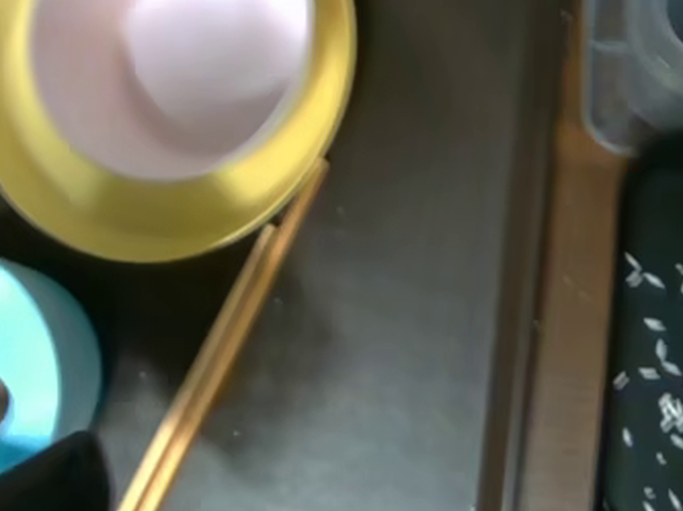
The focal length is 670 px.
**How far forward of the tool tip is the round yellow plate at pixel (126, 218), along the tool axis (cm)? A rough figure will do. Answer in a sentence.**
In the pointing direction, the distance still to close between the jaws and the round yellow plate at pixel (126, 218) is 21 cm.

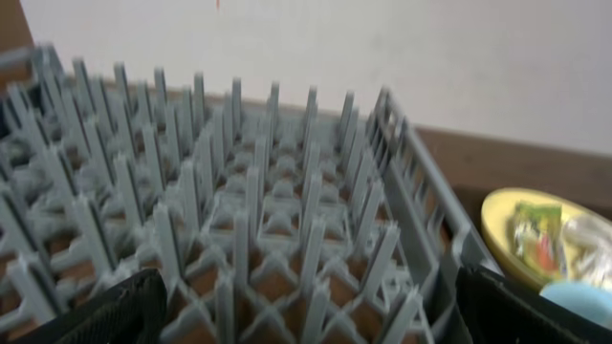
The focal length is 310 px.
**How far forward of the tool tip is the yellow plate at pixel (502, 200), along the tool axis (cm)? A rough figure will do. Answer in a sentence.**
In the pointing direction, the distance still to close between the jaws and the yellow plate at pixel (502, 200) is 28 cm.

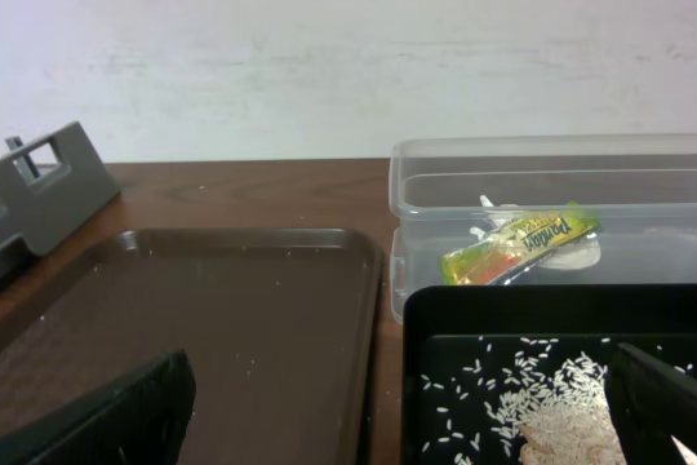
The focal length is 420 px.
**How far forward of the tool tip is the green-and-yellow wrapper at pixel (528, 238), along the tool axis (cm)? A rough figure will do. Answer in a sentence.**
In the pointing direction, the distance still to close between the jaws and the green-and-yellow wrapper at pixel (528, 238) is 24 cm.

